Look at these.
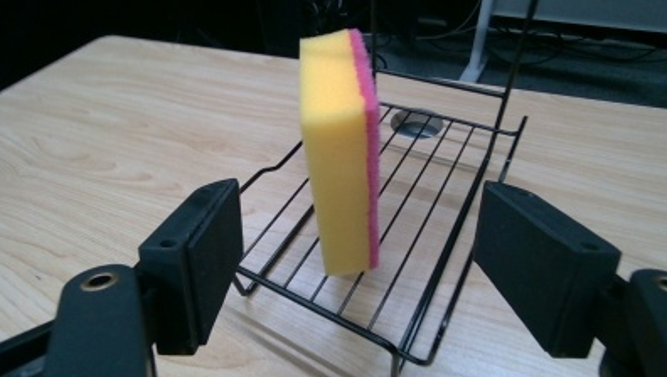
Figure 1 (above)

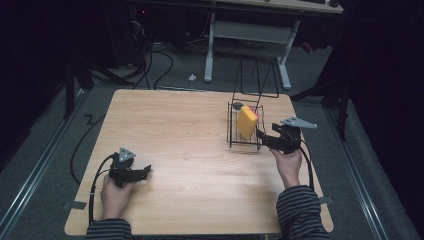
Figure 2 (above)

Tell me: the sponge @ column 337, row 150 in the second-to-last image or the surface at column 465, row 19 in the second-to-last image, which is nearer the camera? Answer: The sponge @ column 337, row 150 in the second-to-last image
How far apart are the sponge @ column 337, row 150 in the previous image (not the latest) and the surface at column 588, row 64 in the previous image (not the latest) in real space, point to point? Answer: Around 174.5 cm
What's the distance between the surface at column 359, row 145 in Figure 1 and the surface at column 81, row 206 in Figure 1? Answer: Around 29.9 cm
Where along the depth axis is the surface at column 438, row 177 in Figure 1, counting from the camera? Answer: Around 30.1 cm
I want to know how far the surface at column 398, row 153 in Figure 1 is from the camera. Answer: Around 32.7 cm
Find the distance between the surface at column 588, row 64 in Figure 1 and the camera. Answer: Around 147.3 cm
